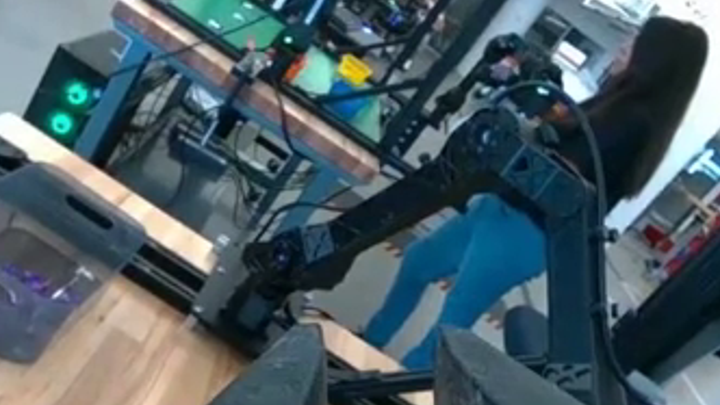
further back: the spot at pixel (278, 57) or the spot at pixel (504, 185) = The spot at pixel (278, 57).
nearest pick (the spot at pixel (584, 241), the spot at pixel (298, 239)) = The spot at pixel (584, 241).
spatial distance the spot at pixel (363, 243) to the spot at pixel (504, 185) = 16.8 cm.
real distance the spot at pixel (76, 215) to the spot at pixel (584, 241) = 51.1 cm.
